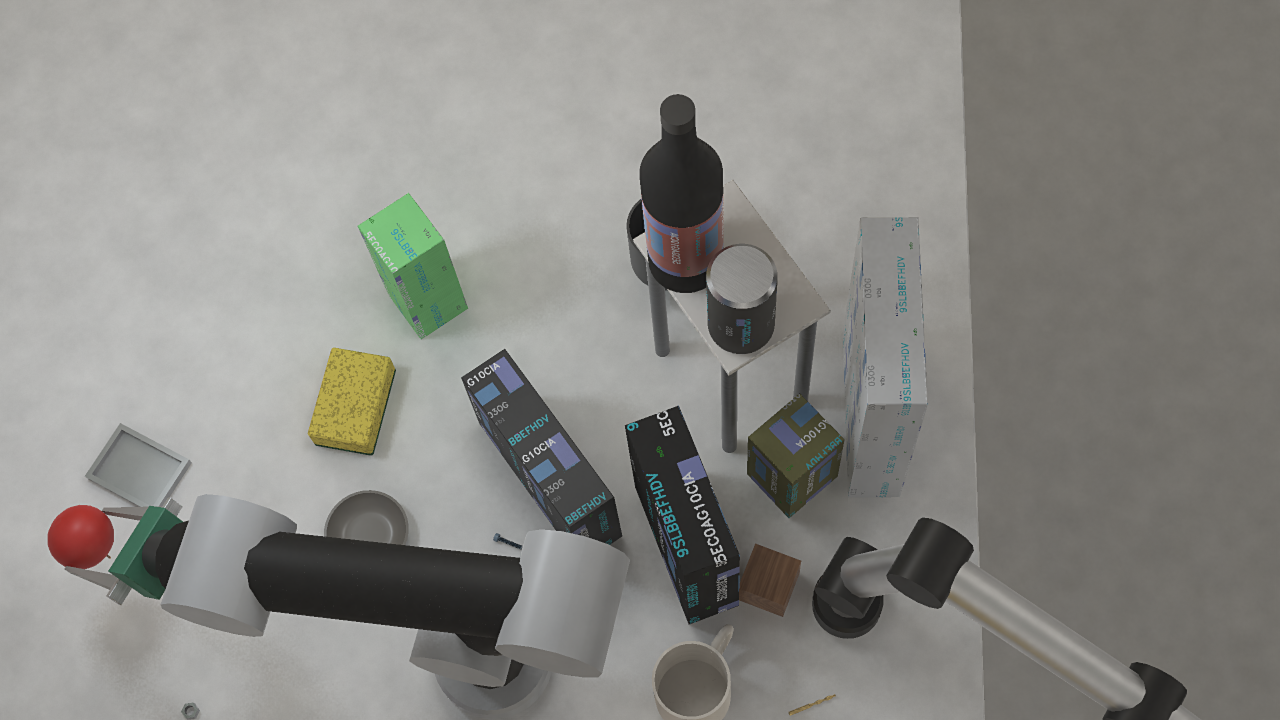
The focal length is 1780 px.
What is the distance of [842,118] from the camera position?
2.151 metres

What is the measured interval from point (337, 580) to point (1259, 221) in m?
1.922

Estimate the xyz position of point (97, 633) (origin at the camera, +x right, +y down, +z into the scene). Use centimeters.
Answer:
(-59.9, 30.2, 196.1)

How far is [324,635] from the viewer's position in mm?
1948

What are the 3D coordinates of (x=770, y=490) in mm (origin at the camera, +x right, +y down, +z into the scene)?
(143, 143, 1952)

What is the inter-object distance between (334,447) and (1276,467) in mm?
1549

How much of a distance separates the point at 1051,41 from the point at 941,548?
66.94 inches

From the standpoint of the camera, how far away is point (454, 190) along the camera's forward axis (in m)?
2.141

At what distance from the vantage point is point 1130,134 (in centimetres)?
300.9

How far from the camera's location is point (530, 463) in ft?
6.076

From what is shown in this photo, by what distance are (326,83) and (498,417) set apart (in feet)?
1.886

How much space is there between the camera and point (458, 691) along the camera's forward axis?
1883 mm

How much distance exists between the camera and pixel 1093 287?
291.0 cm

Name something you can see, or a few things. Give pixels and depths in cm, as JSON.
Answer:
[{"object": "box", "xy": [684, 514], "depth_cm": 175.8}, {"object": "cube", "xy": [769, 580], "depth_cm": 189.3}]

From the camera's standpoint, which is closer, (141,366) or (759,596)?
(759,596)

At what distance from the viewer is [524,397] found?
1.879m

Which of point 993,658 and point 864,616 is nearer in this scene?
point 864,616

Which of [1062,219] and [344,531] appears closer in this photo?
[344,531]
